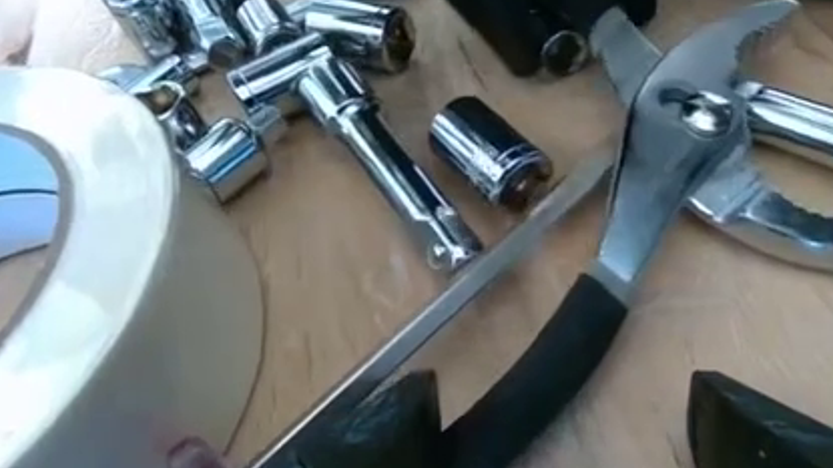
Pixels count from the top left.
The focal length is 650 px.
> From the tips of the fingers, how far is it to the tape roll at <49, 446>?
7.3 centimeters
